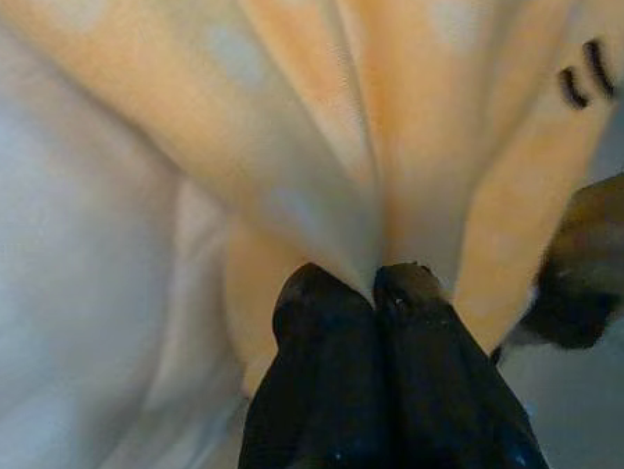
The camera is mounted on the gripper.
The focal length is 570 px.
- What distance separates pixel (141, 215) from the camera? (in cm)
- Roughly 10.8 cm
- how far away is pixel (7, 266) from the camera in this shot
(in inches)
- Roughly 4.0 in
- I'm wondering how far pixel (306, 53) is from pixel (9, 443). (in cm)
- Roughly 9.4 cm
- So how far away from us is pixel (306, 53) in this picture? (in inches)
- Roughly 3.3 in
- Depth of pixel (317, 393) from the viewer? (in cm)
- Roughly 6.4 cm
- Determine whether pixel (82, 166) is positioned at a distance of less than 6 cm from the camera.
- No
